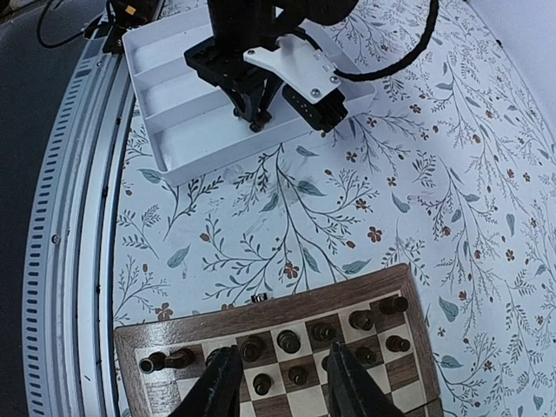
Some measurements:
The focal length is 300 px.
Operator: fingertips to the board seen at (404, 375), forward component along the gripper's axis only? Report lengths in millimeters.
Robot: 76 millimeters
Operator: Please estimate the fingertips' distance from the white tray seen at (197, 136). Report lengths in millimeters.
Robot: 285 millimeters
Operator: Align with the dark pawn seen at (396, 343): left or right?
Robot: right
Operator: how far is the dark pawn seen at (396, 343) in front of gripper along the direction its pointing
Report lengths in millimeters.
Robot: 88 millimeters
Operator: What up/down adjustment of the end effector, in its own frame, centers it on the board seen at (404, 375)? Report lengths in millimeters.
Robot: 151 millimeters down
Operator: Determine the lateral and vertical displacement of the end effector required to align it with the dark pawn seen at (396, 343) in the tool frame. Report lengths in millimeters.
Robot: 99 millimeters right and 113 millimeters down
